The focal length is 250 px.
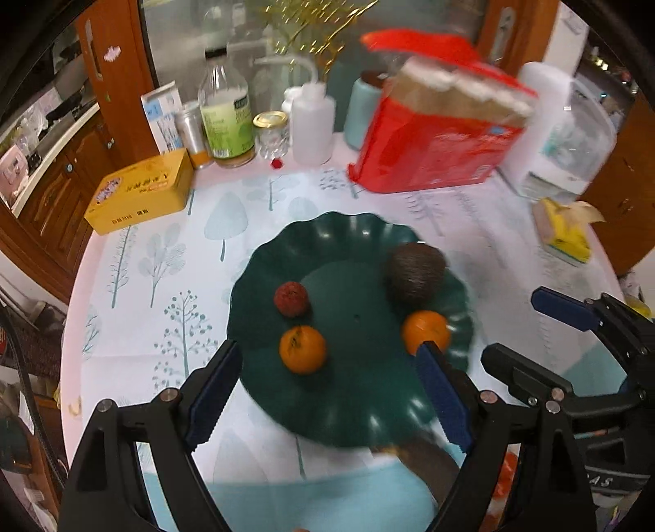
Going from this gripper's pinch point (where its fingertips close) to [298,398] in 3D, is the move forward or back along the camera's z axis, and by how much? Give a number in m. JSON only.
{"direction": "forward", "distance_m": 0.070}

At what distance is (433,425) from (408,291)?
138 mm

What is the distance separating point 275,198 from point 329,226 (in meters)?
0.10

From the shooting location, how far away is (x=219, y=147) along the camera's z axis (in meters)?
0.32

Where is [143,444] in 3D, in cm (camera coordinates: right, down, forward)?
(-19.0, 17.4, 16.5)

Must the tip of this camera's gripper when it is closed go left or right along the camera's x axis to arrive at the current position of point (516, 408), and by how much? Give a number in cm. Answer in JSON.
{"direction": "right", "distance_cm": 6.7}

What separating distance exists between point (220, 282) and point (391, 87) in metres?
0.28

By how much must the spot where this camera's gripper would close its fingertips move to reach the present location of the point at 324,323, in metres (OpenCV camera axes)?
(-0.002, 0.010, 0.110)

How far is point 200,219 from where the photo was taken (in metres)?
0.30

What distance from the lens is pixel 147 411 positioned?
6.0 cm

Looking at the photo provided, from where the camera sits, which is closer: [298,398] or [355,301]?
[298,398]

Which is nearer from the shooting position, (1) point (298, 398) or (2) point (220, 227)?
(1) point (298, 398)

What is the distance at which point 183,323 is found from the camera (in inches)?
9.26

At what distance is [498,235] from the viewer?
0.32 metres

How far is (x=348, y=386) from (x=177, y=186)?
325 mm

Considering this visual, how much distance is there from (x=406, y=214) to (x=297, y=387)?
0.26 meters

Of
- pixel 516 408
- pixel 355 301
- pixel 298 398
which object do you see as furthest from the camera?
pixel 355 301

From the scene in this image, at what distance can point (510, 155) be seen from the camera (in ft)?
1.17

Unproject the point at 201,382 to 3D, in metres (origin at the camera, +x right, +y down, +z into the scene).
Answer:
(-0.046, 0.039, 0.079)

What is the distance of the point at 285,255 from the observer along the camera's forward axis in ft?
0.86

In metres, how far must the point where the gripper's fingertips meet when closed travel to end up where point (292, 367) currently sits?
0.08

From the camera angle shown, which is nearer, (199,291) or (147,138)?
(199,291)

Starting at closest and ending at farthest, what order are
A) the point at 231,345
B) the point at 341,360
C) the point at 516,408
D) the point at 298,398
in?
1. the point at 516,408
2. the point at 231,345
3. the point at 298,398
4. the point at 341,360

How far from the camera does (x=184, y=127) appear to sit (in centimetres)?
28.9

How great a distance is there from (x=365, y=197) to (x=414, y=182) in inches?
3.02

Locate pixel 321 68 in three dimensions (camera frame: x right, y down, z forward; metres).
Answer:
(-0.007, -0.365, 0.328)

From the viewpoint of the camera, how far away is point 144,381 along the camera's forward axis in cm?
19.9
